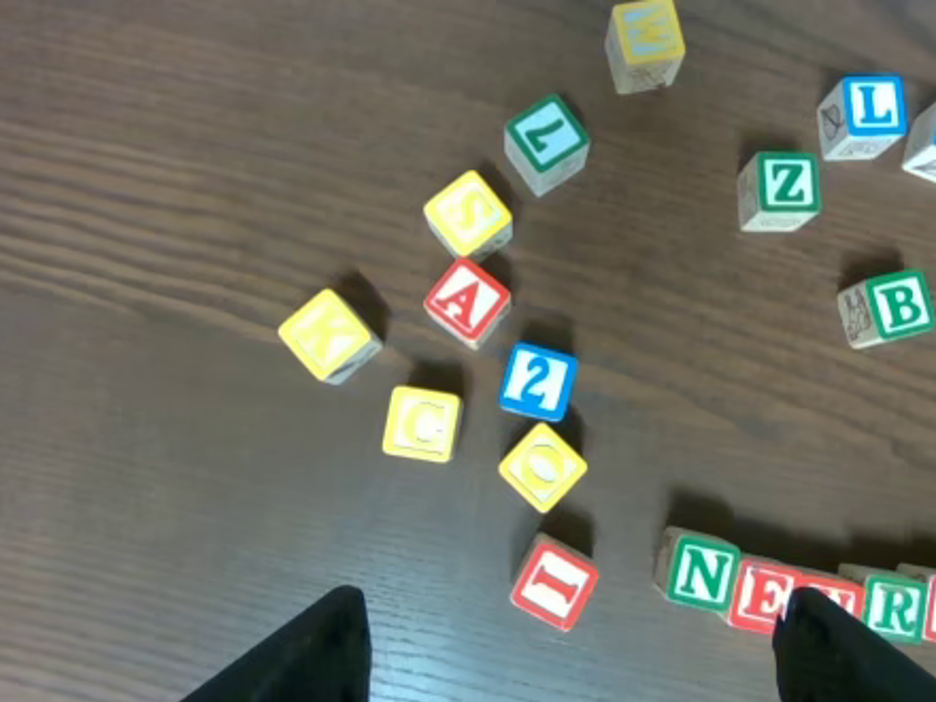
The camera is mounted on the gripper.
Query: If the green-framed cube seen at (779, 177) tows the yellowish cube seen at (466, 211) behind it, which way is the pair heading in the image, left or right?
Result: right
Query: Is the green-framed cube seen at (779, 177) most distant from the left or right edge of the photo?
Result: left
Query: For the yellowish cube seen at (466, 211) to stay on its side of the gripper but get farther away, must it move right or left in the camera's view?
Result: left
